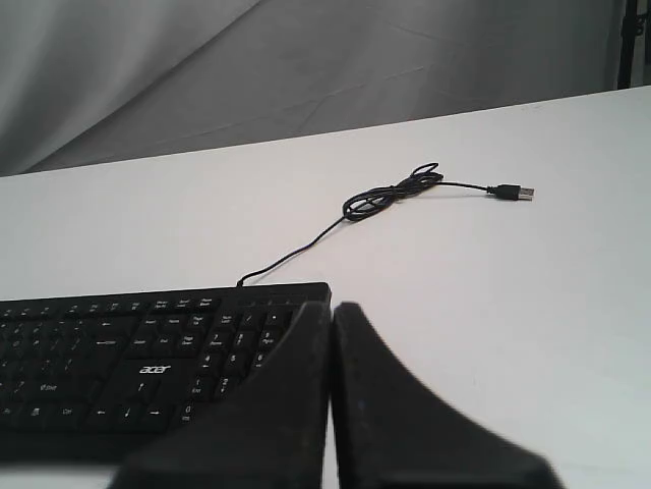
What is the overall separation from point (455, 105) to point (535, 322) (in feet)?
2.776

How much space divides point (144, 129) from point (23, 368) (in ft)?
2.974

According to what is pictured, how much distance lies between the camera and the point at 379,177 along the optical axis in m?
0.556

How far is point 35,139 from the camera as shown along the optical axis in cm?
120.2

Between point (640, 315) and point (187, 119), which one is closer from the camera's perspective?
point (640, 315)

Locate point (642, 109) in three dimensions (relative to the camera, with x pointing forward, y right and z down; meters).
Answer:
(0.568, 0.356, -0.129)

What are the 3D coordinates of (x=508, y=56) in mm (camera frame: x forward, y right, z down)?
(1047, 380, -348)

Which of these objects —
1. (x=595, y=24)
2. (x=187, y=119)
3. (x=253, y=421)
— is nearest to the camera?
(x=253, y=421)

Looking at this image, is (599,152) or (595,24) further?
(595,24)

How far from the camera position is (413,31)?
40.88 inches

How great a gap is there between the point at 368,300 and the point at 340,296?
0.96 inches

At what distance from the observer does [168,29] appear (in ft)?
3.481

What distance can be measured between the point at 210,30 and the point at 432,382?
0.951 meters

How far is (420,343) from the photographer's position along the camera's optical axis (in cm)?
35.1

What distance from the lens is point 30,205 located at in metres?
0.671

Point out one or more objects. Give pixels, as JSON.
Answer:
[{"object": "cable", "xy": [407, 187]}]

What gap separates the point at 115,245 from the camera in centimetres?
54.1

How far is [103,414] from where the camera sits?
0.325m
